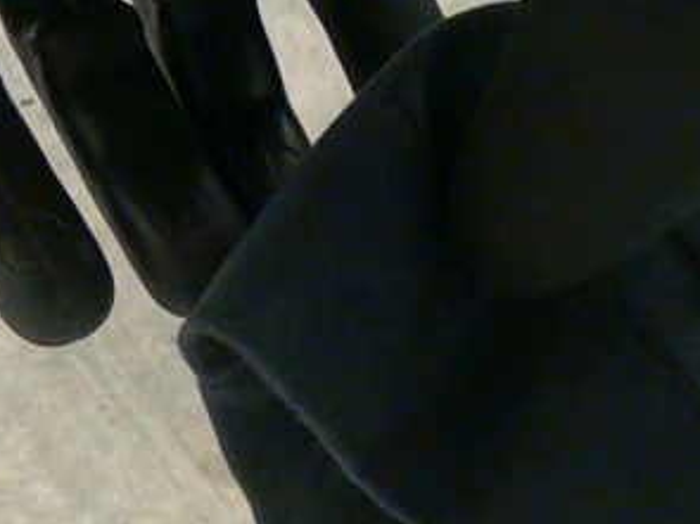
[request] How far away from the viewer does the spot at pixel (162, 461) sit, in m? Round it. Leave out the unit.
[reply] 0.72
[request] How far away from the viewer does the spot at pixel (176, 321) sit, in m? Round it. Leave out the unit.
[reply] 0.74
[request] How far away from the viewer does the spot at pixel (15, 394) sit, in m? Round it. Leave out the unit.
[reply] 0.68
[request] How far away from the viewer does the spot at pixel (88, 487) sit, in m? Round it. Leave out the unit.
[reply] 0.69
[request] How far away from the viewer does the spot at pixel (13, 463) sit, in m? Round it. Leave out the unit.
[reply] 0.67
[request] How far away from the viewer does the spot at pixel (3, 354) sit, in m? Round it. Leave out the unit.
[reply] 0.68
